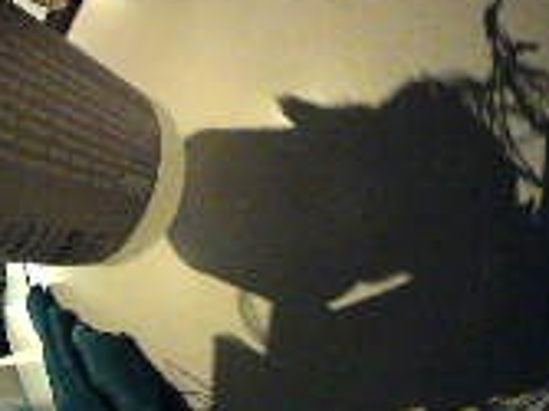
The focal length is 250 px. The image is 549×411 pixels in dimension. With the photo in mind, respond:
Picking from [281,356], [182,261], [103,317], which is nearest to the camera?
[281,356]

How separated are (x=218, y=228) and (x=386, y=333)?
9.5cm

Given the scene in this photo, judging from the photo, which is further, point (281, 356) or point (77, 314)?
point (77, 314)

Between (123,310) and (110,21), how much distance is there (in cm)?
33.1

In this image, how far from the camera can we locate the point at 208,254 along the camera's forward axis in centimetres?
13.7

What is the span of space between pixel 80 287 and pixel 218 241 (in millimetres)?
204

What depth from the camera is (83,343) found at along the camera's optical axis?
0.153 meters

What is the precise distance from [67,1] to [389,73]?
16.263 feet

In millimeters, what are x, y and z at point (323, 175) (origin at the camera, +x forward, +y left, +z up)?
(110, -22, 12)

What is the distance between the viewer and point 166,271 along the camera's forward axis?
0.152 m

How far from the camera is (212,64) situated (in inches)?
5.29

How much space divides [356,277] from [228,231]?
6.6 cm

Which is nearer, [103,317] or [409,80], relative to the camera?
[409,80]

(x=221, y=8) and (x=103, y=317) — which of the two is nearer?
(x=221, y=8)

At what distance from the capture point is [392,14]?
0.090m

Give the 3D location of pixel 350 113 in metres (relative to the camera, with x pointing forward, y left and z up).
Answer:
(0.103, -0.034, 0.038)

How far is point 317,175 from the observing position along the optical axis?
11.1 centimetres

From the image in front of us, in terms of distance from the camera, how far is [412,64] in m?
0.090

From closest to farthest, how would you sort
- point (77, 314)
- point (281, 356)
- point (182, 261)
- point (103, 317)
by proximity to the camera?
point (281, 356) < point (182, 261) < point (103, 317) < point (77, 314)

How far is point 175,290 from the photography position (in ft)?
0.488

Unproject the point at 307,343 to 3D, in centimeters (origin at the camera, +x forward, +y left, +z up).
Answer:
(11.3, -1.8, -6.5)

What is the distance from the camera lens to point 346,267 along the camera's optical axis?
106mm

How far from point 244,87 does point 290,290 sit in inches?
4.20
